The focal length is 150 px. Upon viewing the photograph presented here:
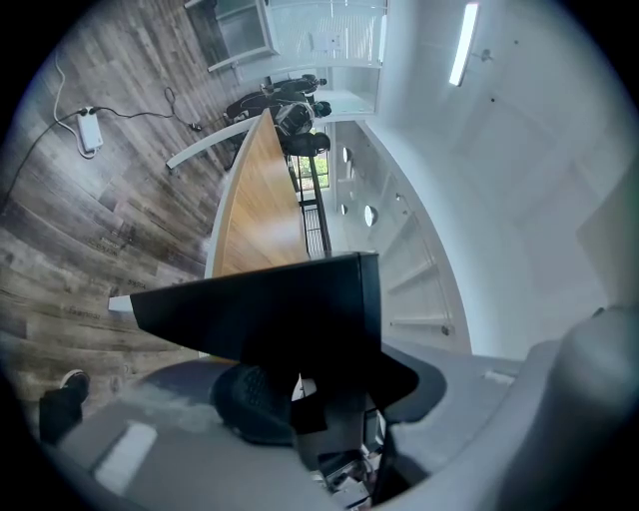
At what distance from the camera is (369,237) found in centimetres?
696.2

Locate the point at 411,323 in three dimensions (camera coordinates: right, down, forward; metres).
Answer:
(2.968, 2.241, 4.442)

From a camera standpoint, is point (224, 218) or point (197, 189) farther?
point (197, 189)

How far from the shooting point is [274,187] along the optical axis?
624mm

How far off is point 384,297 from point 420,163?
19.409 ft

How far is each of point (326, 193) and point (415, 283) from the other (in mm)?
5971

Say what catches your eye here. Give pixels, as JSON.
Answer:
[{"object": "telephone", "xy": [260, 309]}]

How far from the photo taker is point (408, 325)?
15.300 feet

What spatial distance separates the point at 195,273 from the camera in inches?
35.26

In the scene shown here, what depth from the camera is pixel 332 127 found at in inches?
176.54

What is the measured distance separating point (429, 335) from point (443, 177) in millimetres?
4102

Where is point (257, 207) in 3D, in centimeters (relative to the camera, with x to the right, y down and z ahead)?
(-20.4, -15.5, 42.8)

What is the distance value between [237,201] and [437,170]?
8.988 feet

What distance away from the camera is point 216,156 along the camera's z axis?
1.213 meters

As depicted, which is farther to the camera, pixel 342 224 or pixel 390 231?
pixel 342 224

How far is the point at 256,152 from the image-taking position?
1.435 ft

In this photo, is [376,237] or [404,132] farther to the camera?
[376,237]

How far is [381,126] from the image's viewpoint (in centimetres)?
241.5
